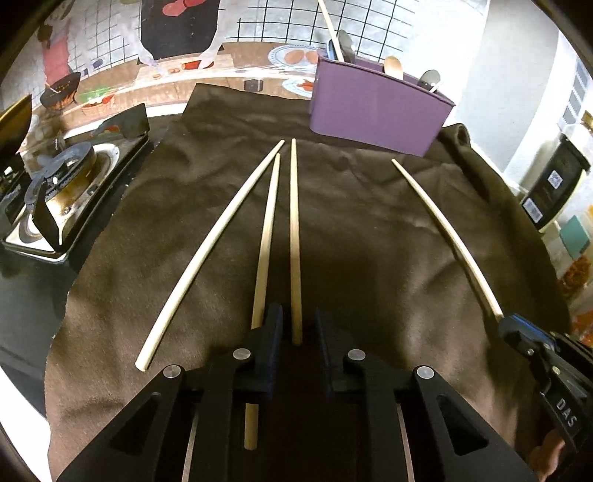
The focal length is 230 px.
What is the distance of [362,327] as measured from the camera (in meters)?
0.128

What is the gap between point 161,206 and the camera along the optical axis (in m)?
0.157

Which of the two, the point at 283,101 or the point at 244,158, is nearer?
the point at 244,158

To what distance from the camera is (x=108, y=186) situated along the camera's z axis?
16.8 centimetres

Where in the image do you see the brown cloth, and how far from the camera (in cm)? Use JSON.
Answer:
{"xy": [371, 230], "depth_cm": 17.6}

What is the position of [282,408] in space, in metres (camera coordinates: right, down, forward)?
(-0.008, 0.080, 0.096)

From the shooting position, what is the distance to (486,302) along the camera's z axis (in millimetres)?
149

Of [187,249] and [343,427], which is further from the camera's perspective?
[187,249]

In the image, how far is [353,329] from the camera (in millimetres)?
127

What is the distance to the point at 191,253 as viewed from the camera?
0.140 meters

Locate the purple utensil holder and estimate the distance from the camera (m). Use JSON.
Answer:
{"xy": [374, 111], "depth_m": 0.232}

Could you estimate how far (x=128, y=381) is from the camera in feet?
0.277

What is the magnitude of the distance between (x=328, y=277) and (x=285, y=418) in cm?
9.0

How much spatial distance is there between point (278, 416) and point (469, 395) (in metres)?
0.130

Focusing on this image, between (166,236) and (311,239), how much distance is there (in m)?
0.105

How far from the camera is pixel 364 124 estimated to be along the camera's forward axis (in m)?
0.251

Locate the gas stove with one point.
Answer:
(62, 192)

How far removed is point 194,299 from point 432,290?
0.541ft

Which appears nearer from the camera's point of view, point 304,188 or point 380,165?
point 304,188

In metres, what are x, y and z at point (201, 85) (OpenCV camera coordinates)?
(-0.154, -0.264, 0.269)
